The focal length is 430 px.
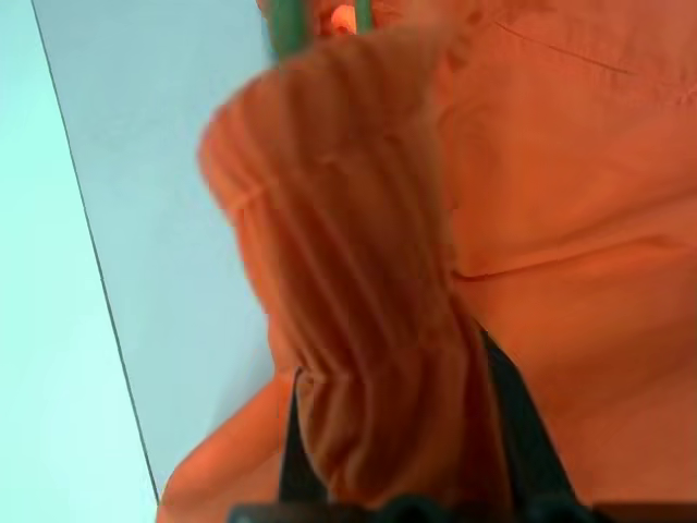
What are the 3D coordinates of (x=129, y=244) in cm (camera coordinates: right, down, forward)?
(-14.5, -1.2, 28.6)

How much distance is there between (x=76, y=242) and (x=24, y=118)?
0.135 meters

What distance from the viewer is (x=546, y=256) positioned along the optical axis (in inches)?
6.21

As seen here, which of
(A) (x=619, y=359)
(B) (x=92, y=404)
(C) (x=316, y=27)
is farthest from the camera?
(B) (x=92, y=404)

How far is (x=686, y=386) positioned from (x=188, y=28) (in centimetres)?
34.8

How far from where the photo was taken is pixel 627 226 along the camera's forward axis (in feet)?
0.502

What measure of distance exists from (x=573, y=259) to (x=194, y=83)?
0.854ft

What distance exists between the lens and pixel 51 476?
275 mm

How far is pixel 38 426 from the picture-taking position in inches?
11.25

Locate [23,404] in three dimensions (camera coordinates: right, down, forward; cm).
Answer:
(-22.3, 9.9, 29.4)

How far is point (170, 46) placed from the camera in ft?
1.004

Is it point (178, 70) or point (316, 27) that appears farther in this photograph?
point (178, 70)

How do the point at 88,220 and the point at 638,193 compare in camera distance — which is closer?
the point at 638,193

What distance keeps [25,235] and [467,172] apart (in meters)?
0.330

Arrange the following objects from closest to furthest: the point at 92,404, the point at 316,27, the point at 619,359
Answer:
1. the point at 619,359
2. the point at 316,27
3. the point at 92,404

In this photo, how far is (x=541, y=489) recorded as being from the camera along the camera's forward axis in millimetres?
63

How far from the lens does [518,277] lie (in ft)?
0.526

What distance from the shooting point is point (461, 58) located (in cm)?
17.7

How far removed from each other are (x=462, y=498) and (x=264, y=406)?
0.122m

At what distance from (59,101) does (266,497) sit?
0.343 meters

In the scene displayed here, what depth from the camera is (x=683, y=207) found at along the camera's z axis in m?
0.151

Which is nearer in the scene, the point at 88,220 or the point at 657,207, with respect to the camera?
the point at 657,207

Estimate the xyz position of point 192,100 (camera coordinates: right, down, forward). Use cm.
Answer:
(-10.4, -11.0, 28.9)
